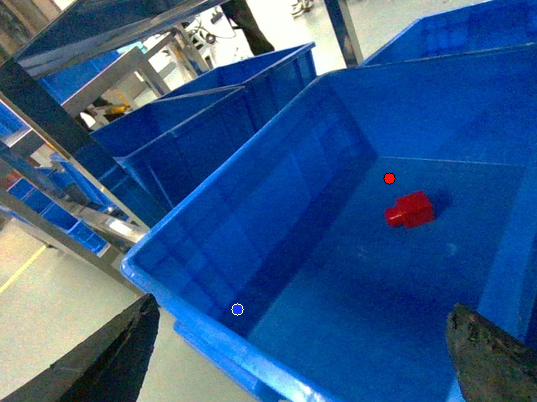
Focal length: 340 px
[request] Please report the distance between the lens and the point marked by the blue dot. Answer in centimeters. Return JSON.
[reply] {"answer_cm": 44.0}
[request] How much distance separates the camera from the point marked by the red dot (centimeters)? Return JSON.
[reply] {"answer_cm": 51.0}
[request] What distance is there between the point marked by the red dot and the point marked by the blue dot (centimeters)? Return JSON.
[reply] {"answer_cm": 29.3}
